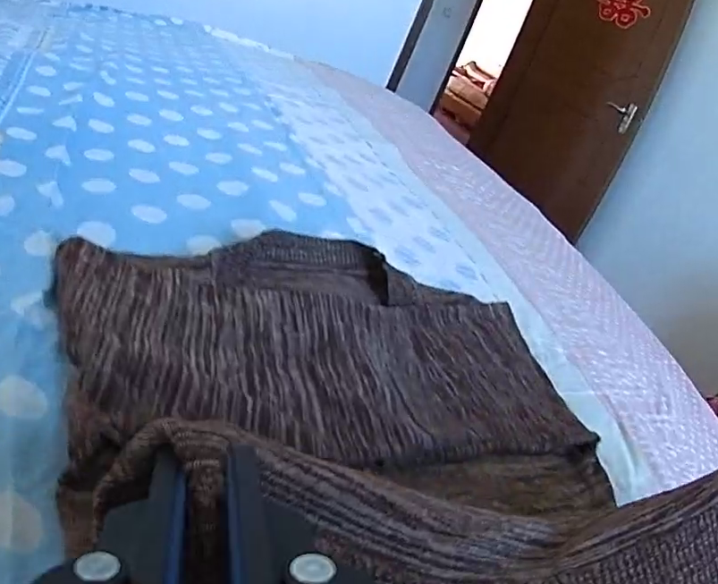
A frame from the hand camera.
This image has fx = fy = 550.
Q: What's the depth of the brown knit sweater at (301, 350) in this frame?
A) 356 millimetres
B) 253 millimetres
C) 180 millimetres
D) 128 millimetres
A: A
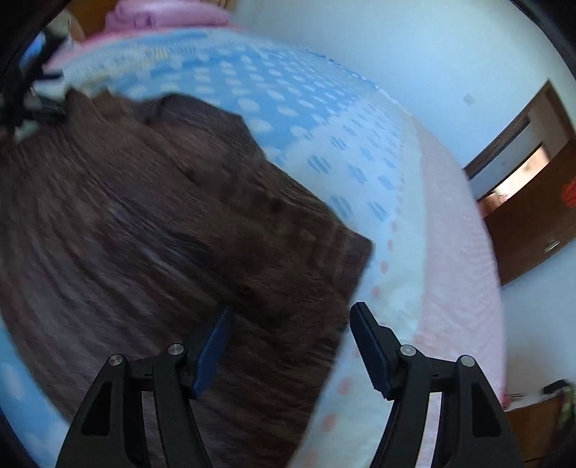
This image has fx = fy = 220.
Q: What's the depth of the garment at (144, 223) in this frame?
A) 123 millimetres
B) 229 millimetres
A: A
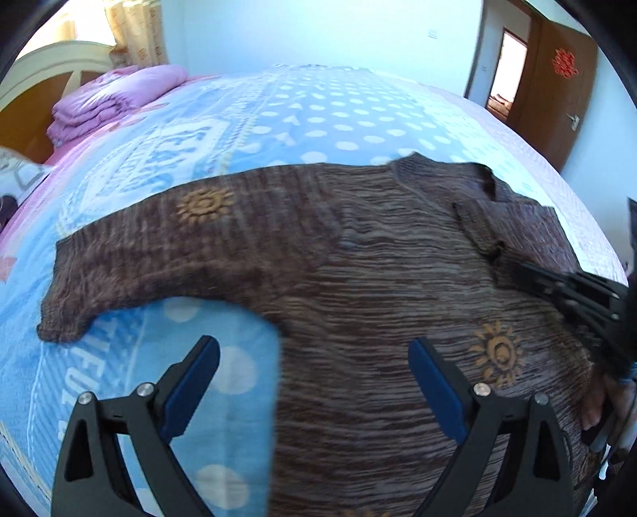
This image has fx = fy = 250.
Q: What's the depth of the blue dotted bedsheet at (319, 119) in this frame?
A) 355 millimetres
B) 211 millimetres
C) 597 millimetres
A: A
